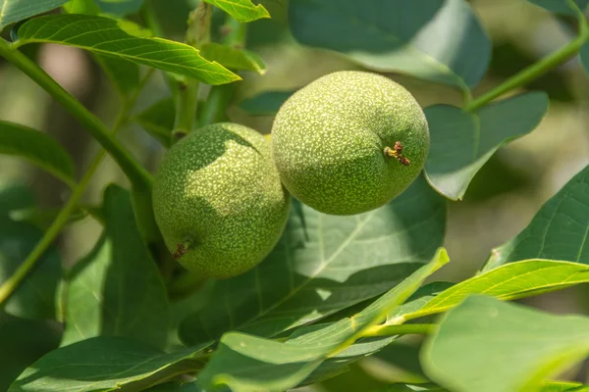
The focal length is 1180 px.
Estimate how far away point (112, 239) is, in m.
0.363
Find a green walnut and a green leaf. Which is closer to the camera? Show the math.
Green walnut: at (348, 141), depth ≈ 32.3 cm
Green leaf: at (324, 266), depth ≈ 36.5 cm
Depths: 32.3 < 36.5
Closer: green walnut
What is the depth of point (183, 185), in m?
0.332
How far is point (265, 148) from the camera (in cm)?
34.4
